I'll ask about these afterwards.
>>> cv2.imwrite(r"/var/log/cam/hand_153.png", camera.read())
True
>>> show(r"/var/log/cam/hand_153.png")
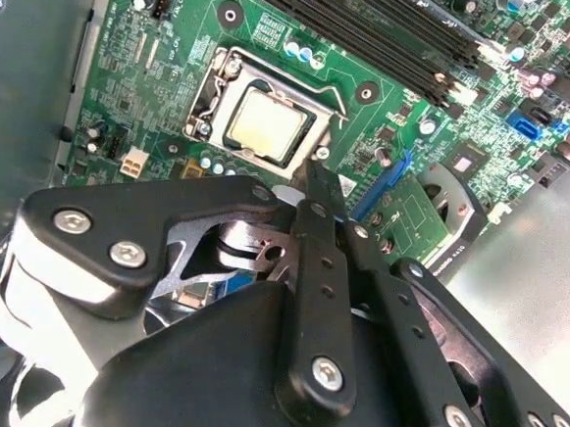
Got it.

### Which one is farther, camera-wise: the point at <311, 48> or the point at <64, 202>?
the point at <311, 48>

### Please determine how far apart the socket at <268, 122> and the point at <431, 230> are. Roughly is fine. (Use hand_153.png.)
approx. 95mm

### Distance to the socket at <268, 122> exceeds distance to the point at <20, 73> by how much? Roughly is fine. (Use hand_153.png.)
approx. 55mm

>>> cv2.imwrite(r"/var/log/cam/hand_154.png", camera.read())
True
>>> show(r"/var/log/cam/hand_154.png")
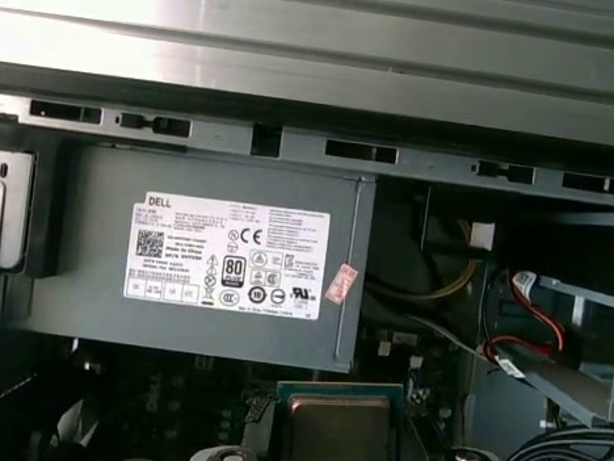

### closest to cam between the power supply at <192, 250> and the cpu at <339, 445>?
the cpu

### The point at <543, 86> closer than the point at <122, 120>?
no

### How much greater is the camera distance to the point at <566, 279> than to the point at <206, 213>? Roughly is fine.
approx. 60mm

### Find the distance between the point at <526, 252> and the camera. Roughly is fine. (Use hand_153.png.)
approx. 250mm

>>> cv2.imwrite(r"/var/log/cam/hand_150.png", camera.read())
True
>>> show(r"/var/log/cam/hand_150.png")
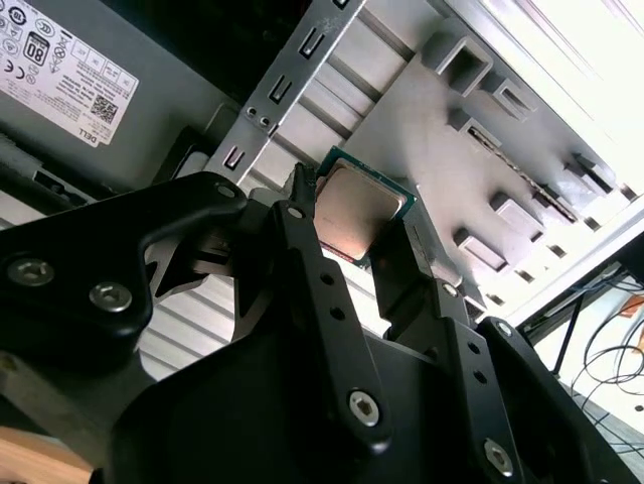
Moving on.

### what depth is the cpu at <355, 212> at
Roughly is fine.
approx. 150mm

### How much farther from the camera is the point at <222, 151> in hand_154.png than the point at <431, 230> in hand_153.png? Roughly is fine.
27mm

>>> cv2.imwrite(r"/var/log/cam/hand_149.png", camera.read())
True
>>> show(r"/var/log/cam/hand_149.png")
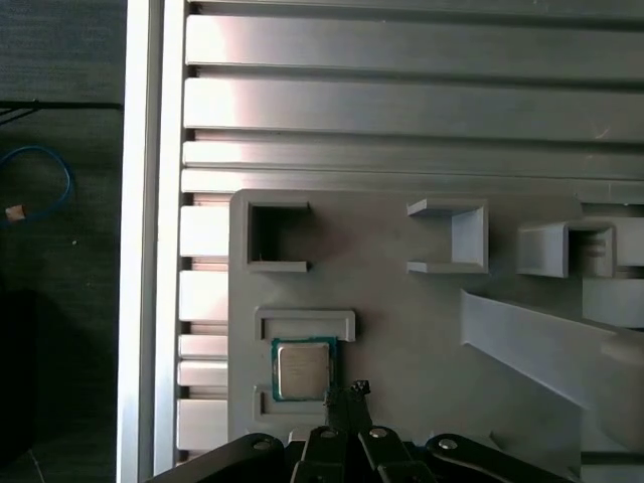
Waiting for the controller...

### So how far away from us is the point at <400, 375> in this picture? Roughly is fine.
approx. 243mm

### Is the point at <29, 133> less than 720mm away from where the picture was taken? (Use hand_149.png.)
no

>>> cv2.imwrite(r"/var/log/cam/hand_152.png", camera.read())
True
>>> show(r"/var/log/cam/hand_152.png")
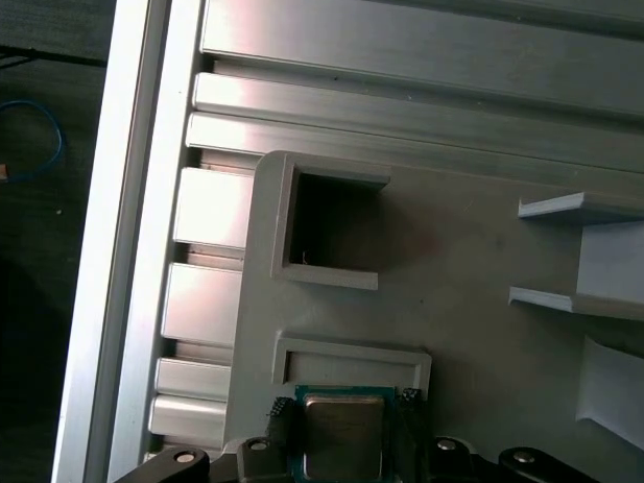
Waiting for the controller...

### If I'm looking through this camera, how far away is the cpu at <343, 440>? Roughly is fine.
approx. 150mm

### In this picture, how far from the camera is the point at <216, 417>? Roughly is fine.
approx. 170mm

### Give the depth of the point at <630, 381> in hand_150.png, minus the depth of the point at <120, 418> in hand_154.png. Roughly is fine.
1141mm

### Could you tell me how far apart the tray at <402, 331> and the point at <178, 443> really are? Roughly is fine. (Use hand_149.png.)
approx. 156mm

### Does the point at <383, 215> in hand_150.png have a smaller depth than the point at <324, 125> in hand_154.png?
yes

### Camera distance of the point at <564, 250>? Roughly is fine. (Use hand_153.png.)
approx. 245mm

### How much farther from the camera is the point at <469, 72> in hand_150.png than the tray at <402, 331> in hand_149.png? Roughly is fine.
48mm

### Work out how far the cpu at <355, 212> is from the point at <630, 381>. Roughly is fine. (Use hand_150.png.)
approx. 1854mm

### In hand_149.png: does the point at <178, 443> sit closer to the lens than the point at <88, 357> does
yes

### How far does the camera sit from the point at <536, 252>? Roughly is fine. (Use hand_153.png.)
approx. 250mm

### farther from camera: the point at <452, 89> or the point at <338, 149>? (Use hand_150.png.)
the point at <452, 89>

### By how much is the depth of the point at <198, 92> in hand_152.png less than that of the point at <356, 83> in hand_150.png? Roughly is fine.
154mm

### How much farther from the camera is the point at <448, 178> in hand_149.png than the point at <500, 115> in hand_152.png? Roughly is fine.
75mm

